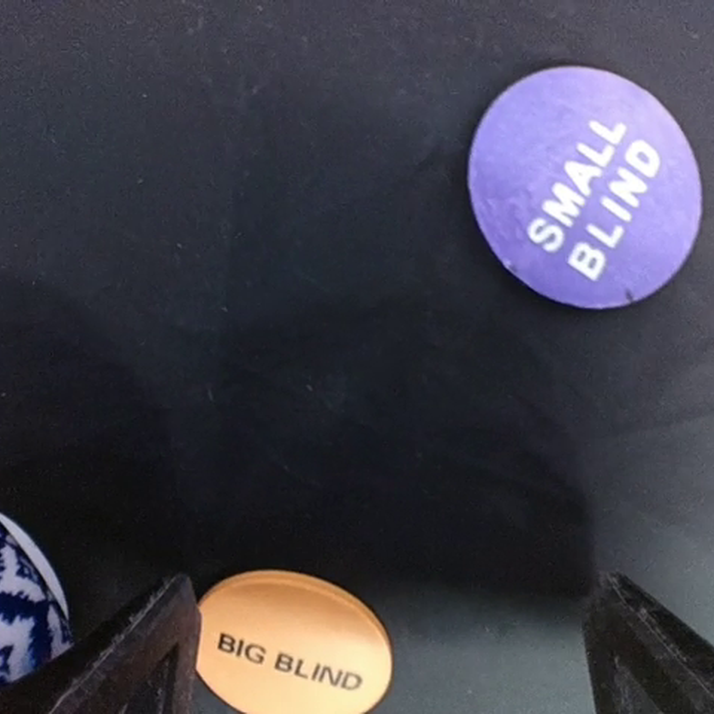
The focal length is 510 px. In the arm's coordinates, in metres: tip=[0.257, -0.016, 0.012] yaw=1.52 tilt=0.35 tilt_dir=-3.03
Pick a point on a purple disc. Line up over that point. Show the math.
Purple disc: at (583, 179)
Spot straight below the gripper: (393, 587)
Error right in the image ≈ 0.037 m
Error up in the image ≈ 0.084 m
Image right, in the arm's axes = (cos(yaw), sin(yaw)) = (cos(1.52), sin(1.52)) = (0.051, 0.999)
Image up, in the arm's axes = (-sin(yaw), cos(yaw)) = (-0.999, 0.051)
Move = error right × image right + error up × image up = 0.037 × (0.051, 0.999) + 0.084 × (-0.999, 0.051) = (-0.082, 0.041) m
Goal = tip + move = (0.257, -0.016) + (-0.082, 0.041) = (0.175, 0.025) m
Length of the move = √((-0.082)² + 0.041²) = 0.092 m
Lined up before the move (within 0.02 m)? 0.092 ≥ 0.02, so no
